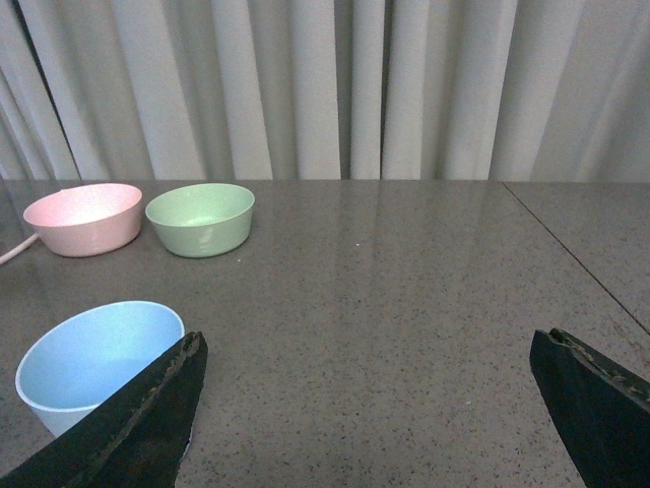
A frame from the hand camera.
If you stood beside the camera facing the same way as the lens, which side is the green bowl at <208, 228> on, left or right?
left

Is more or less of the blue cup at <91, 355> found on the photo's right half than on its left half?
less

If someone accidentally deleted half the image and the part of the green bowl at <208, 228> vanished, which half went, left or right?
left

